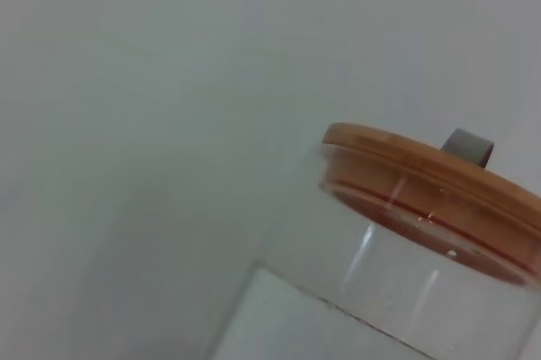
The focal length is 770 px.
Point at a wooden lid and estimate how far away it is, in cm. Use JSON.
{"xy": [448, 204], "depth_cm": 35.6}
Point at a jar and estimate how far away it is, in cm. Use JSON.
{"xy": [405, 273], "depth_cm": 36.7}
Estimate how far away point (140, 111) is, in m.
0.510
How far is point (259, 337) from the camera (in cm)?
38.2
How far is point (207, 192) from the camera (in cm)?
52.5
